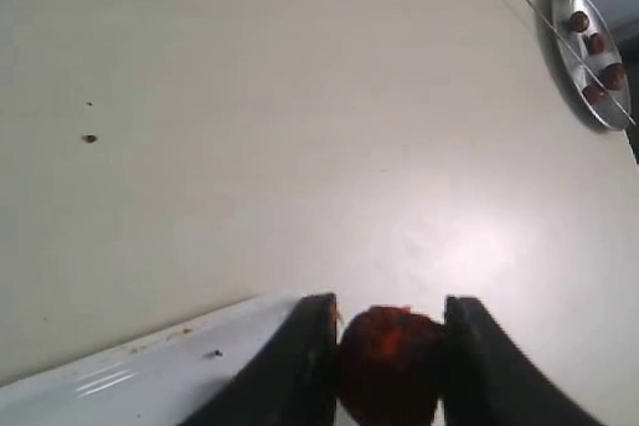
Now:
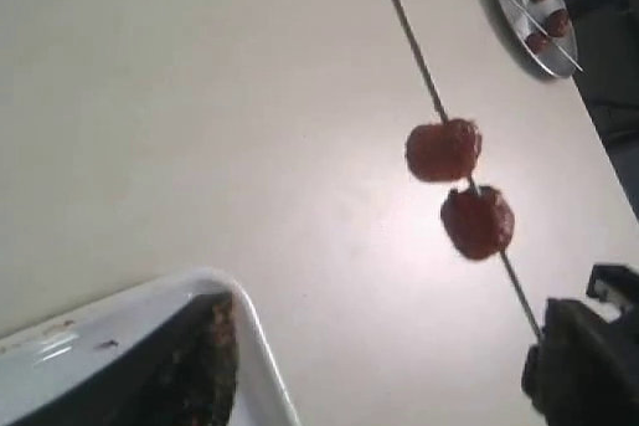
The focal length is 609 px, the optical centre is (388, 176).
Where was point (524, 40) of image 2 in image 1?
[581, 91]
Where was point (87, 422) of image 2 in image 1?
on the gripper
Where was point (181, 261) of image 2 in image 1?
[274, 279]
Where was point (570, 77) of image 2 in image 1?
[622, 130]
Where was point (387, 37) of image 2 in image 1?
[457, 81]
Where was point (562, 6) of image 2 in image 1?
[618, 60]
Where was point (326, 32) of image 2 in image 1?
[405, 74]
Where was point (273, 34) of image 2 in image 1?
[359, 73]
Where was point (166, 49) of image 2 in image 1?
[271, 82]
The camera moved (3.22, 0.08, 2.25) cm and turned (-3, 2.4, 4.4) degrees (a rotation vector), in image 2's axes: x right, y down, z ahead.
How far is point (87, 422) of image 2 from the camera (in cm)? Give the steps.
In image 1: it moves with the camera, so can't triangulate
Estimated depth: about 7.3 cm
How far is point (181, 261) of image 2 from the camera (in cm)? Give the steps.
In image 1: (274, 279)
Lens distortion: small
Corrected for the turn = (274, 279) rotated by (3, -2.4, -4.4) degrees = (255, 257)
Shift in x = 255 - 181 = 74 px
Pixels from centre = 255 - 388 = -133 px
Depth = (focal length * move right - pixels from centre * move ahead) / shift = (609 * 3.22 - (-133) * 2.25) / 74 = (1960.98 - (-299.25)) / 74 = 2260.23 / 74 = 30.5 cm
